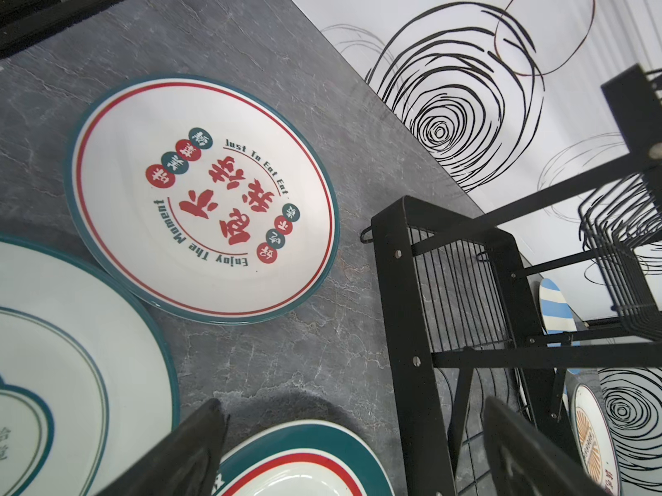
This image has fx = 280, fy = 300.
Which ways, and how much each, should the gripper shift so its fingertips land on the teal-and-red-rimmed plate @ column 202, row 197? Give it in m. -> The move is 0.127 m to the left, 0.021 m up and 0.161 m forward.
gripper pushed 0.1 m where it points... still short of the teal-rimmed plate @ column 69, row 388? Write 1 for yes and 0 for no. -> 0
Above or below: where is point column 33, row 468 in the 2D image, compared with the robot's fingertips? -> Point column 33, row 468 appears below the robot's fingertips in the 2D image.
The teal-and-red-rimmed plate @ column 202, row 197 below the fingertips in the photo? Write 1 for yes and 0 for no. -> 0.
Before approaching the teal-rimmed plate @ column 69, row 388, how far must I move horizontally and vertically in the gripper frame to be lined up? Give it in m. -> Aligning the claw with the teal-rimmed plate @ column 69, row 388 in gripper coordinates takes 0.157 m to the left and 0.044 m down.
